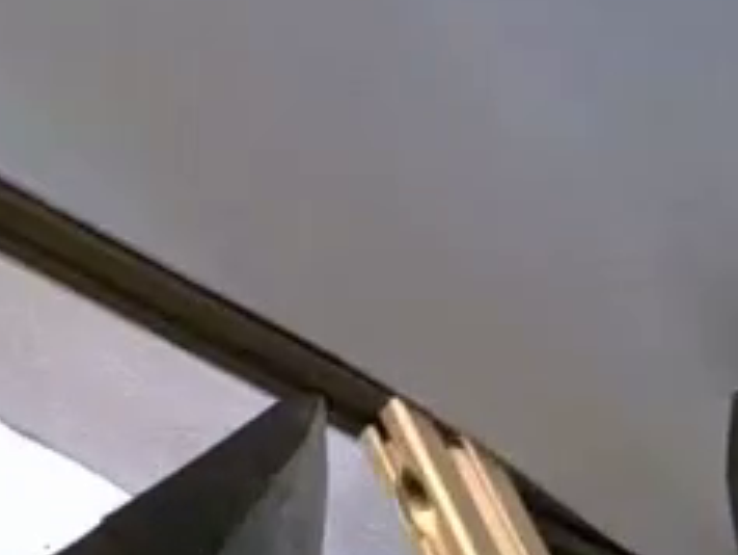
I want to know how far the point at column 468, row 244 is from the camera.
Approximately 8.4 inches
I want to know how far the point at column 235, row 531 is from the camera.
Approximately 2.9 inches
I want to know how far the point at column 297, row 201 is from the camera.
Approximately 8.7 inches
